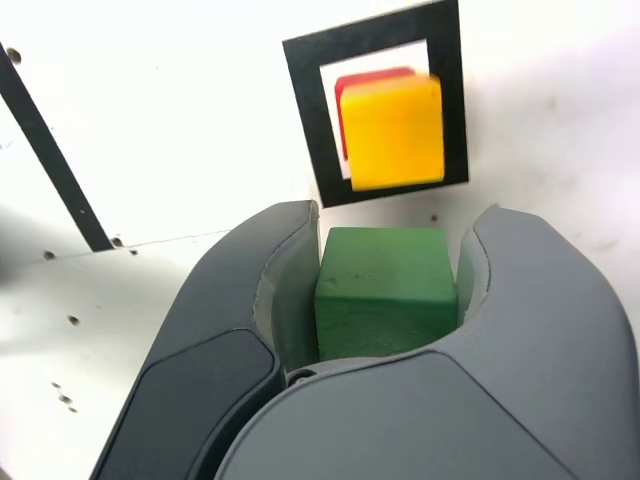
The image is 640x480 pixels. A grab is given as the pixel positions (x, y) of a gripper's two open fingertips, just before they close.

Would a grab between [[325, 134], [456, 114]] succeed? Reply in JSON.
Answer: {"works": true}

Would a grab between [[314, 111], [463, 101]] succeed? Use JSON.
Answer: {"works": true}

